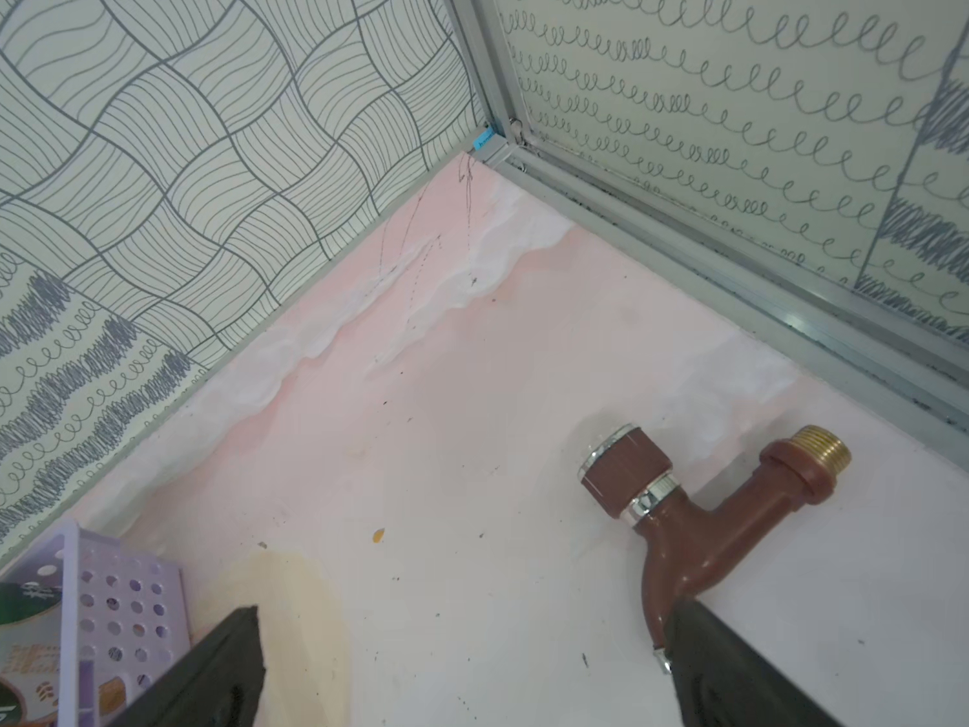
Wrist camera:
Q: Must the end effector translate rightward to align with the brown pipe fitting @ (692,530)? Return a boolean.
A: True
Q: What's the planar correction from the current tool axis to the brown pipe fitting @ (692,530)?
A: Right 96 mm, then down 46 mm
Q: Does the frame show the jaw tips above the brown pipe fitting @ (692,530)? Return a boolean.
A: False
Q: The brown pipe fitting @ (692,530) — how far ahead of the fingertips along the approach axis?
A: ~74 mm
